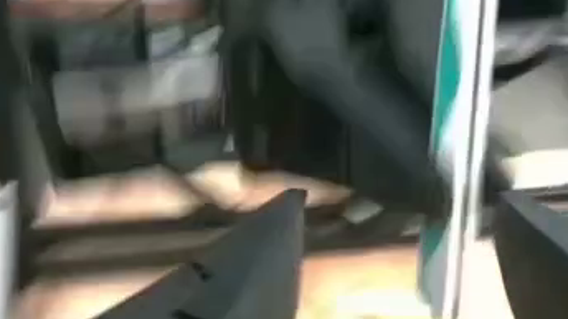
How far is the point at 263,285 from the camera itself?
79 millimetres

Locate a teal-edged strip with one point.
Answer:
(459,81)

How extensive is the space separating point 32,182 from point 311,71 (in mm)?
421

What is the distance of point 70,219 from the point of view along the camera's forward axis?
23.92 inches

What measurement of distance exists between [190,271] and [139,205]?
0.576 metres

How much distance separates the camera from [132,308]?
0.067 m

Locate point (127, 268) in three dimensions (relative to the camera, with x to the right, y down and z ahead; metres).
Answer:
(-0.153, 0.108, 0.569)

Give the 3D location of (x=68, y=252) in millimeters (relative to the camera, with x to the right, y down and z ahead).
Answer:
(-209, 90, 568)

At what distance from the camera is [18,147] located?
0.480 meters

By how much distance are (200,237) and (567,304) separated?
0.540 m

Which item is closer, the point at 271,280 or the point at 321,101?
the point at 271,280

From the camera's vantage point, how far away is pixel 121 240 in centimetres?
58.5

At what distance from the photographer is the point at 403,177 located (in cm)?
12.7

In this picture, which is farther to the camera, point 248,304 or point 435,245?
point 435,245

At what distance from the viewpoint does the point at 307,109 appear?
0.150 meters

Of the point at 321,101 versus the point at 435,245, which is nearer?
the point at 435,245

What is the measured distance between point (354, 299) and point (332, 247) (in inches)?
3.25

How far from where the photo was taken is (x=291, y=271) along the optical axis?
0.095m
